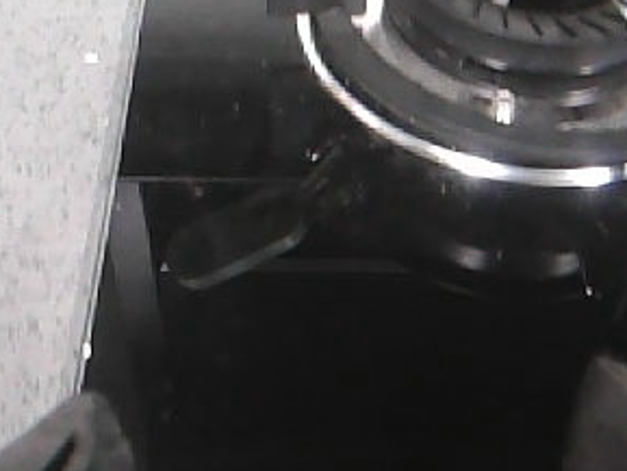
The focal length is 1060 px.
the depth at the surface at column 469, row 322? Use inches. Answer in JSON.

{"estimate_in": 12.8}

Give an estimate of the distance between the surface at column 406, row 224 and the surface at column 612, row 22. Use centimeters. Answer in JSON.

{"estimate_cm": 10.0}

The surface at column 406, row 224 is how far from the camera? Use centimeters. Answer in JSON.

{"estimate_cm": 34.9}

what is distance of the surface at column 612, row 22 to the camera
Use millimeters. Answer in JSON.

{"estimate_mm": 359}

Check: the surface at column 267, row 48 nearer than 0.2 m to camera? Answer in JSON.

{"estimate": false}

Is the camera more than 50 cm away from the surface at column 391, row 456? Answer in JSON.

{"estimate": false}

